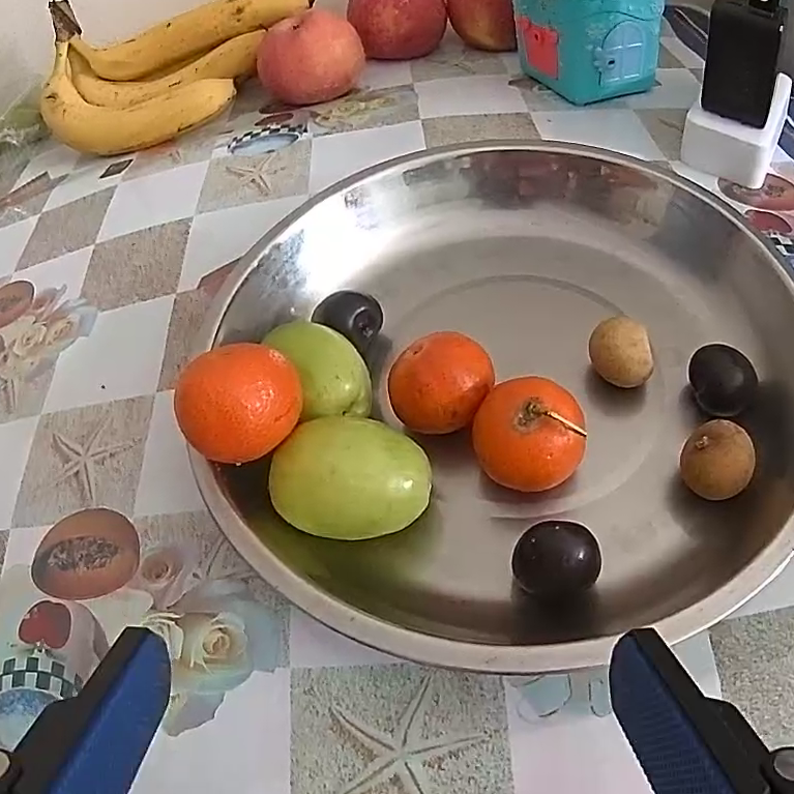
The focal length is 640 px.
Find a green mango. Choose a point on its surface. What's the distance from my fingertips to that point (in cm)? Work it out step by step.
Where the fingertips would meet: at (390, 641), depth ≈ 12.9 cm
Green mango: at (345, 475), depth ≈ 18.8 cm
Forward = object depth - fingertip depth = 18.8 - 12.9 = 5.9 cm
Right of the fingertips ≈ -1.3 cm
Down from the fingertips ≈ -3.4 cm
Total distance = √(forward² + right² + down²) = √(5.9² + (-1.3)² + (-3.4)²) = 6.9 cm
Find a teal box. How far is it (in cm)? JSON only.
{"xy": [586, 8], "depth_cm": 27.4}
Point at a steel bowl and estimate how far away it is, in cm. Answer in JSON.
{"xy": [518, 246], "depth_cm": 27.2}
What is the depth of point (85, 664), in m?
0.205
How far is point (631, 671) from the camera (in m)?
0.102
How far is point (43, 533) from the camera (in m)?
0.240
